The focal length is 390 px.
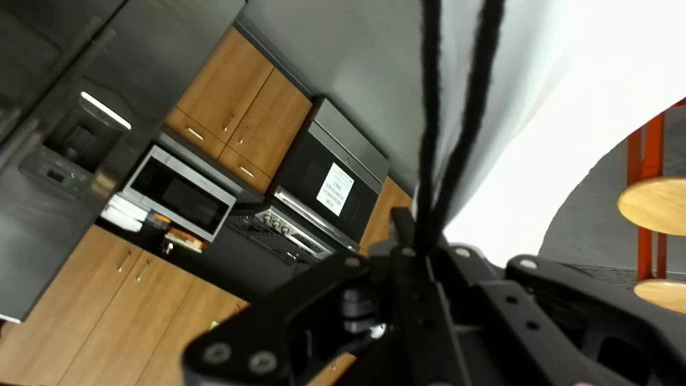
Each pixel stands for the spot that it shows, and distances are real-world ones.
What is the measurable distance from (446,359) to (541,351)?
2.0 centimetres

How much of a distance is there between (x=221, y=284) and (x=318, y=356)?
3.03 m

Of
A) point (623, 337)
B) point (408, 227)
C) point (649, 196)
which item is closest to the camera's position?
point (623, 337)

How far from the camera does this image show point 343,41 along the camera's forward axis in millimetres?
2252

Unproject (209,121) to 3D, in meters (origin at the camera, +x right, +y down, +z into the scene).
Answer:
(-0.778, -0.413, 2.280)

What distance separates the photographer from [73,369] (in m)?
2.08

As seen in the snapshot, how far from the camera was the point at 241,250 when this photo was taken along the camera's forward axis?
3.07 meters

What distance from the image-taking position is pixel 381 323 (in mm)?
125

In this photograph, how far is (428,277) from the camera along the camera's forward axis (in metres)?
0.11

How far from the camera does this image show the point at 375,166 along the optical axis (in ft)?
10.35

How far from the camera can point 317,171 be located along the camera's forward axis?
8.953 feet

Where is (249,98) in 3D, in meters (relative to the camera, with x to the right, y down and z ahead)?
(-0.590, -0.594, 2.466)

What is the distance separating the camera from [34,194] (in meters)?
1.55

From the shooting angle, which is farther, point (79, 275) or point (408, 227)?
point (79, 275)

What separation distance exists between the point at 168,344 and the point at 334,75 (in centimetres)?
198.1

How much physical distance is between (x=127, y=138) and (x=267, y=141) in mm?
923

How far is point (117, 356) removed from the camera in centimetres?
222.6

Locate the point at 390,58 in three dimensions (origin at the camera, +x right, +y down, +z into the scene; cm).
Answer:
(26.5, -76.4, 222.4)

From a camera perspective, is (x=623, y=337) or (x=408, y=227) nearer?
(x=623, y=337)

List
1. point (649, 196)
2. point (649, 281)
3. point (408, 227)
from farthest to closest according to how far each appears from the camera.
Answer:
point (649, 281) > point (649, 196) > point (408, 227)

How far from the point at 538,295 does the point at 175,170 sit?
2457mm

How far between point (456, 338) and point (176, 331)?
272.8cm

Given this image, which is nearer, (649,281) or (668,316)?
(668,316)
